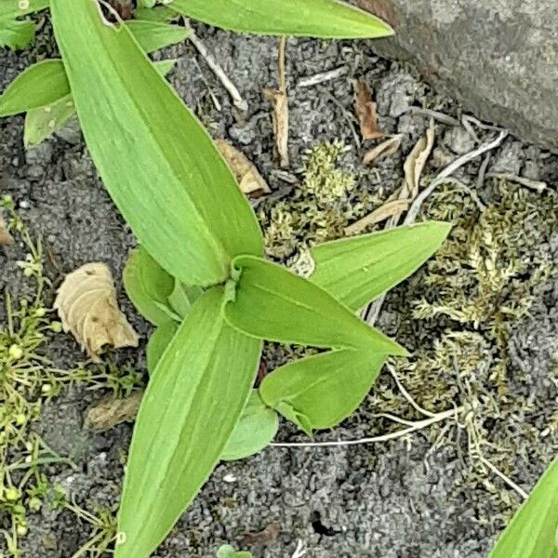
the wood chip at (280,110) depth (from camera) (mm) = 540
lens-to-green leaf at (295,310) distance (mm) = 429
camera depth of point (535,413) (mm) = 525
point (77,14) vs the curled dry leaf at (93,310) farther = curled dry leaf at (93,310)
